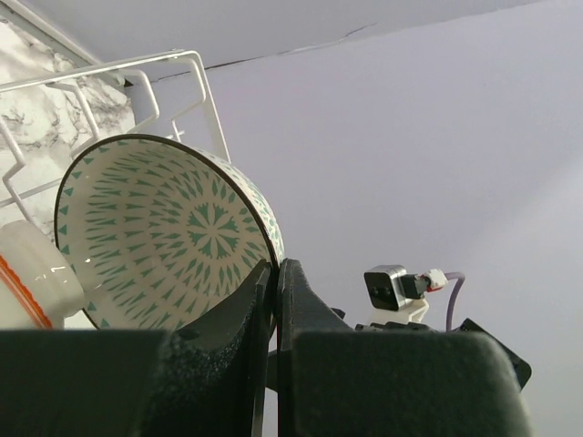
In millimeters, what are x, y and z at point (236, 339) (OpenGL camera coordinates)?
(-11, -22, -68)

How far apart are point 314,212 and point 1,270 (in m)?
0.555

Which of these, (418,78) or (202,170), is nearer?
(202,170)

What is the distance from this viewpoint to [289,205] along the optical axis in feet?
2.172

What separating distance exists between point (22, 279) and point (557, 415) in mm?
827

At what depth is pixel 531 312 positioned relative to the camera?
631 mm

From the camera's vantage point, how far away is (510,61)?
24.55 inches

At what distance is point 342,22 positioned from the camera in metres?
0.584

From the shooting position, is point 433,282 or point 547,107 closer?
point 433,282

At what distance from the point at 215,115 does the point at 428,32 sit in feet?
1.770

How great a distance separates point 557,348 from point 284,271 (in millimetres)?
722

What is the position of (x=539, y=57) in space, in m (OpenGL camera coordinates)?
(0.430, 0.291, -0.620)

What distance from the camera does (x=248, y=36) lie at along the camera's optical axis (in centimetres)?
57.6

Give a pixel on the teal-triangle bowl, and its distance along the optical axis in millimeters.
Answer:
[165,237], 186 millimeters

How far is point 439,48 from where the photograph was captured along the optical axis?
2.073ft

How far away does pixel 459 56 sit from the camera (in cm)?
63.0

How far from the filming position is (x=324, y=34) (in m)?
0.614

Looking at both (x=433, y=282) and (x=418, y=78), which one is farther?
(x=418, y=78)
